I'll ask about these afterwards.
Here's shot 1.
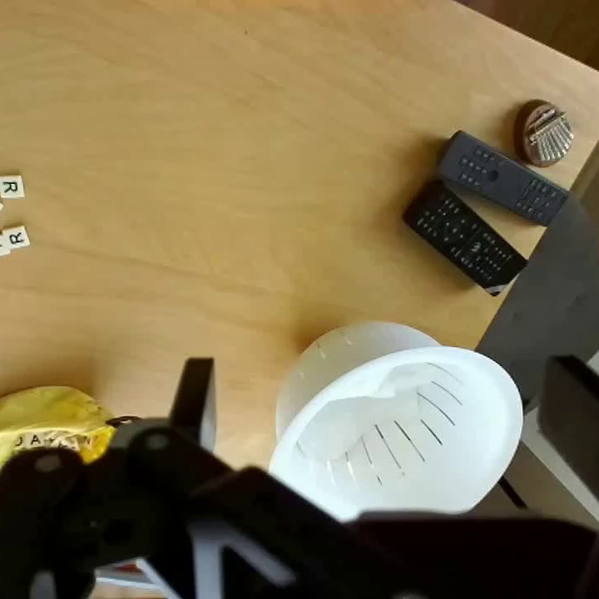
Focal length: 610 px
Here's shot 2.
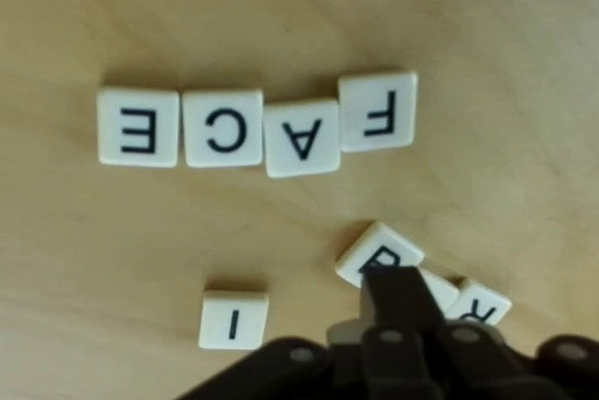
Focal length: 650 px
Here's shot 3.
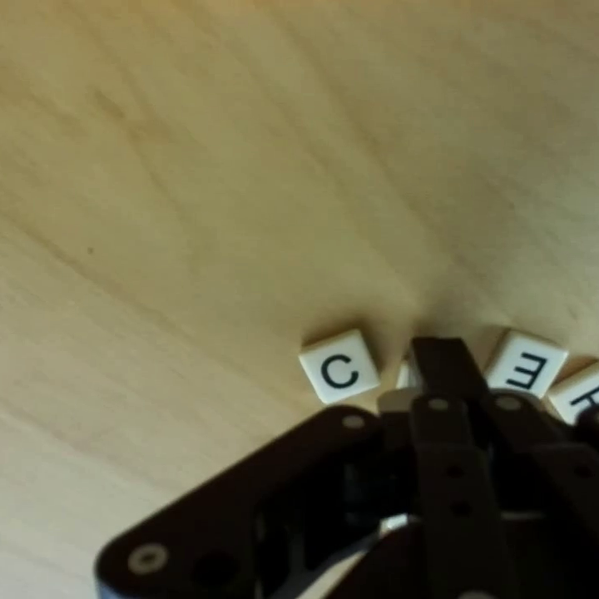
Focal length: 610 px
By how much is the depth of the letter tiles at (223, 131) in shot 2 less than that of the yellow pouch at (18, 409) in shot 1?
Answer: 17.9in.
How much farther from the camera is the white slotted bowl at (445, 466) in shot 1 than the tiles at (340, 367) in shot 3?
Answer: 19.7in.
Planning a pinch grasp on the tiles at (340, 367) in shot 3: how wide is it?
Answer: 0.7in.
